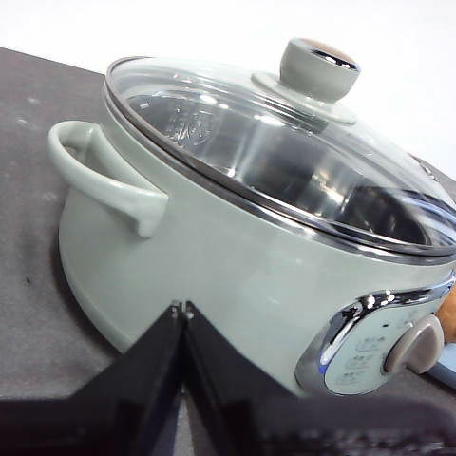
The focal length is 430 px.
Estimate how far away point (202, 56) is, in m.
0.787
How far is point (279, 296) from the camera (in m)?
0.193
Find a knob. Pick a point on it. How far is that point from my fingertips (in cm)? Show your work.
Where the fingertips would meet: at (181, 315), depth: about 13.3 cm
Knob: at (418, 349), depth: about 23.8 cm
Forward = object depth - fingertip depth = 23.8 - 13.3 = 10.5 cm
Right of the fingertips: about 13.0 cm
Down from the fingertips: about 3.9 cm
Distance = sqrt(forward^2 + right^2 + down^2) = sqrt(10.5^2 + 13.0^2 + 3.9^2) = 17.2 cm
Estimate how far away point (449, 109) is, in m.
0.976
